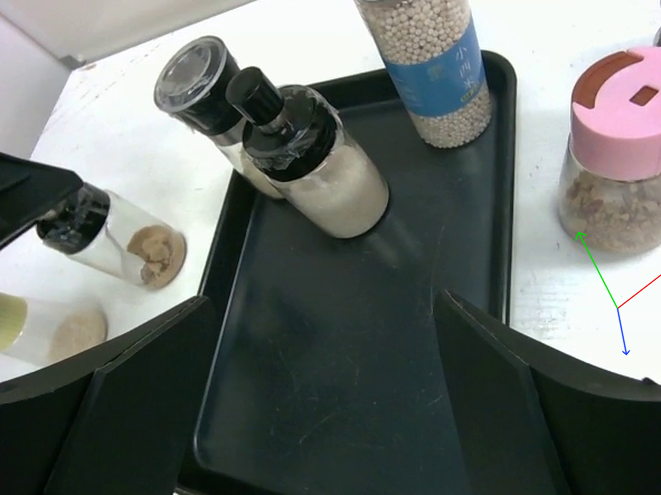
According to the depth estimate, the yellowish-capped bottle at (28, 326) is 374 millimeters from the camera.
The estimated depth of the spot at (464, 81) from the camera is 276 millimeters.
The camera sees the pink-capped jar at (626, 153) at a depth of 178 millimeters.
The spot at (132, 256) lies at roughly 380 millimeters from the camera.
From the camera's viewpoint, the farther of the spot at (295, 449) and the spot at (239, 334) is the spot at (239, 334).
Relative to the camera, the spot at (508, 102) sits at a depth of 300 millimeters.
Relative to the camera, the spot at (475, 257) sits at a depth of 290 millimeters.
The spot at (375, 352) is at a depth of 297 millimeters.
